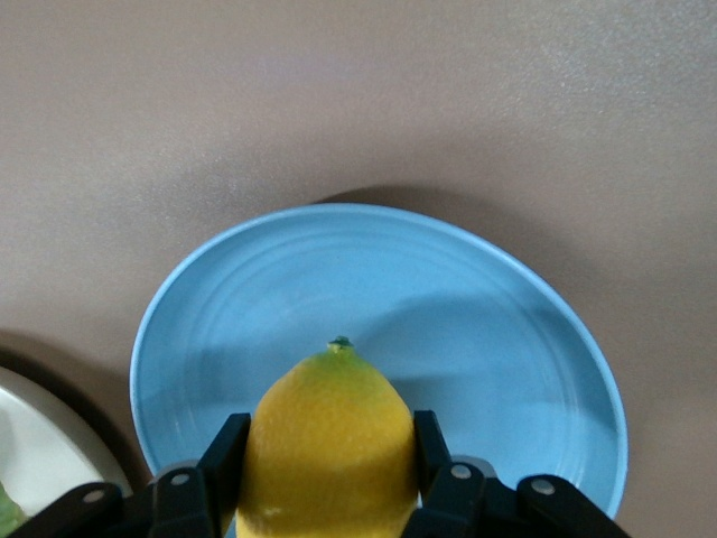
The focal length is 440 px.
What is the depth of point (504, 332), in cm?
16.6
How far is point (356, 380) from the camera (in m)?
0.135
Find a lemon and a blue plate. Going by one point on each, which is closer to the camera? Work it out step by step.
Lemon: at (329, 471), depth ~ 11.3 cm
Blue plate: at (474, 339), depth ~ 17.2 cm
Depths: 11.3 < 17.2
Answer: lemon
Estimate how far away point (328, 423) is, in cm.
12.1
